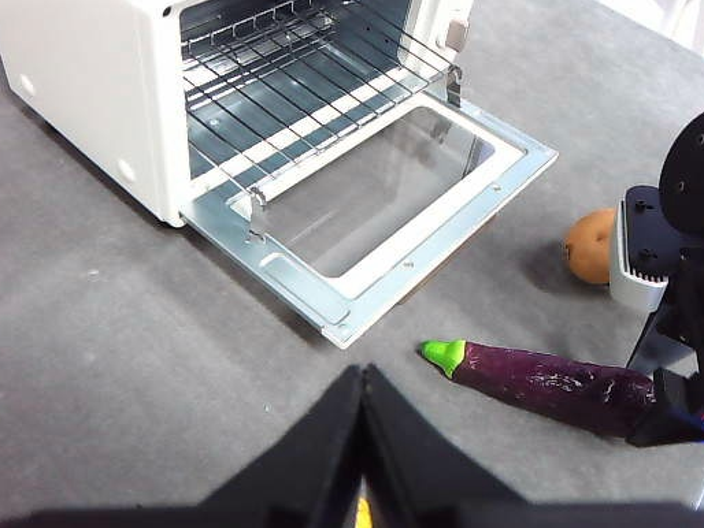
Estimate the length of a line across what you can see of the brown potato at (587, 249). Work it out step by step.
True size ≈ 5.8 cm
Opposite edges: (584, 281), (591, 212)
Size in the image = √((591 - 584)² + (281 - 212)²) = 69 px
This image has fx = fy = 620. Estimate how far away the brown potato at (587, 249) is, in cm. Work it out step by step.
Distance = focal length · true size / size in the image = 620 · 5.8 / 69 = 52.1 cm
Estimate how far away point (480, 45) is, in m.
0.74
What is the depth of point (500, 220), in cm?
55.6
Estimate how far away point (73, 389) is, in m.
0.39
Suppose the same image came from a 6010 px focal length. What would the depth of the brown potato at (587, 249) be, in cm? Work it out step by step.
Distance = focal length · true size / size in the image = 6010 · 5.8 / 69 = 505.2 cm
